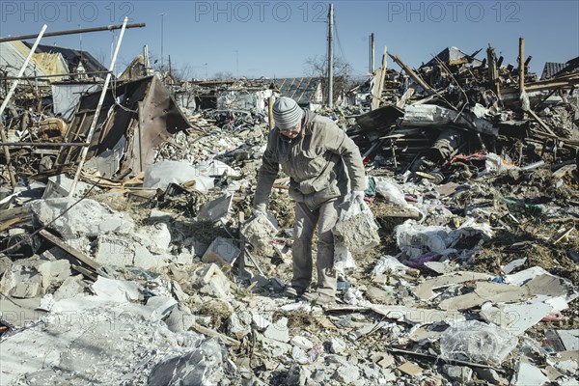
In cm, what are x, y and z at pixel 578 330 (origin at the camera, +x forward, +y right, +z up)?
(373, 217, -103)

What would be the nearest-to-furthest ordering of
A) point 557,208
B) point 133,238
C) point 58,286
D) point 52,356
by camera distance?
point 52,356 < point 58,286 < point 133,238 < point 557,208

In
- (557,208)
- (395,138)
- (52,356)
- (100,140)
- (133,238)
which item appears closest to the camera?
(52,356)

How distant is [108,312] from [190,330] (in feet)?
2.05

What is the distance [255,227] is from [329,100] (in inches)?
805

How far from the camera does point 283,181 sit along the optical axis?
800cm

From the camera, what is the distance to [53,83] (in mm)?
13359

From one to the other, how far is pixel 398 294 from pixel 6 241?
3729mm

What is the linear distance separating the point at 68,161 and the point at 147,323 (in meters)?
5.70

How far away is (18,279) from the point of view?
13.7 feet

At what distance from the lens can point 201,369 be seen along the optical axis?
2.81 metres

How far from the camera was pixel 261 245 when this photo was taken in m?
4.80

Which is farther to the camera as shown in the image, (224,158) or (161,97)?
(224,158)

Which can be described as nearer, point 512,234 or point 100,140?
point 512,234

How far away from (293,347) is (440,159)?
25.2ft

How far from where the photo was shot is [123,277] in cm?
443

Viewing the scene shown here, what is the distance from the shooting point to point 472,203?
7715mm

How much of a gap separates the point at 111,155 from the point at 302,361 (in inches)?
252

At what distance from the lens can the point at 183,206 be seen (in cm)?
655

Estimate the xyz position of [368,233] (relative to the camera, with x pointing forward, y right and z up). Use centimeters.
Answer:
(417, 66, -34)

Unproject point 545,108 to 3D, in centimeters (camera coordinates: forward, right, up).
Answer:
(1244, 640, 211)

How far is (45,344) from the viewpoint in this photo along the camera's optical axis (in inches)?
127
